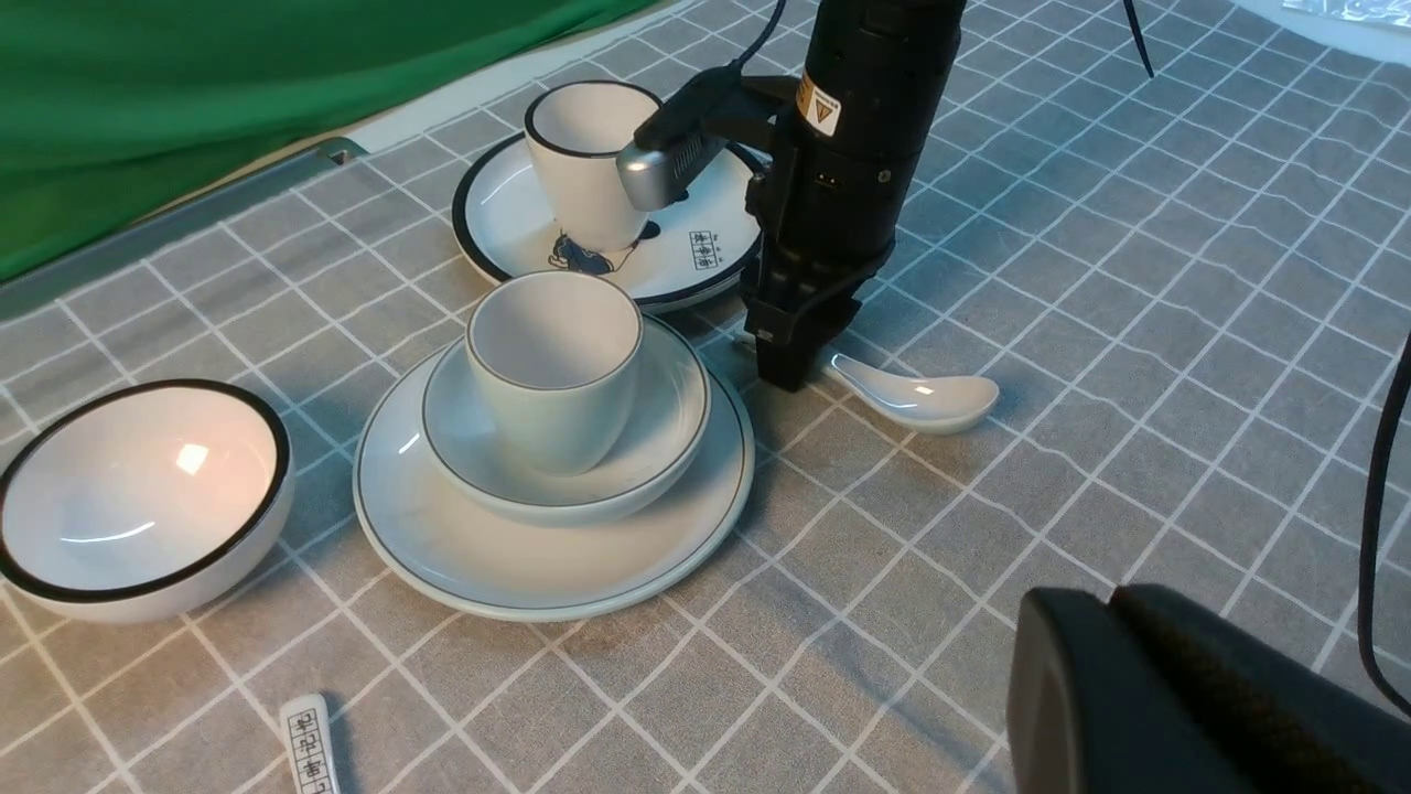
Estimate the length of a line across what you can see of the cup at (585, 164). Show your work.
Physical span ≈ 9.0 cm
Opposite edges: (576, 244), (596, 81)
Apparent span = sqrt((596 - 576)^2 + (244 - 81)^2) = 164 px
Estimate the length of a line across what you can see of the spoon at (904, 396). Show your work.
Physical span ≈ 6.9 cm
Opposite edges: (847, 387), (988, 411)
Apparent span = sqrt((988 - 847)^2 + (411 - 387)^2) = 143 px
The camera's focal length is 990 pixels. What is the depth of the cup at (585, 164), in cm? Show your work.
Depth = focal length * physical span / apparent span = 990 * 9.0 / 164 = 54.3 cm
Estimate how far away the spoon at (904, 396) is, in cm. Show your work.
Depth = focal length * physical span / apparent span = 990 * 6.9 / 143 = 47.8 cm
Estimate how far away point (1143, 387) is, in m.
0.520
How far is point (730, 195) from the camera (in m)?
0.612
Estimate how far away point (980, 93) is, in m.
0.720
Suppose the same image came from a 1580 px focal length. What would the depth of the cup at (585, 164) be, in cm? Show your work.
Depth = focal length * physical span / apparent span = 1580 * 9.0 / 164 = 86.7 cm
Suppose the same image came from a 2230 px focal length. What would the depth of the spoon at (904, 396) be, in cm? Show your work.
Depth = focal length * physical span / apparent span = 2230 * 6.9 / 143 = 107.6 cm
